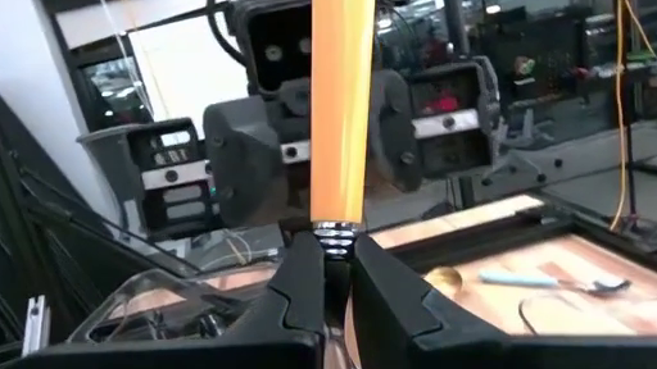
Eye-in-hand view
**Question:** Tell me how far into the scene the orange-handled spoon seen at (344, 78) sits, measured from the camera.
**Answer:** 0.105 m.

**Question:** Roughly how far is the orange-handled spoon seen at (344, 78) from the spot at (390, 95) in the actual scene?
**Answer:** 0.094 m.

**Question:** Judging by depth only, is the spot at (338, 197) nearer to the viewer than the spot at (40, 17)? Reply YES or NO.
**Answer:** YES.

**Question:** Say the depth of the spot at (530, 35).
**Answer:** 2.107 m.

**Question:** From where this photo was taken, how far away is the spot at (50, 74)?
**Answer:** 2.827 m.

**Question:** Tell me how far into the scene the spot at (390, 95) sits, measured from the camera.
**Answer:** 0.194 m.

**Question:** Checking: how far is the spot at (50, 74) from the spot at (530, 35)?
**Answer:** 3.084 m.

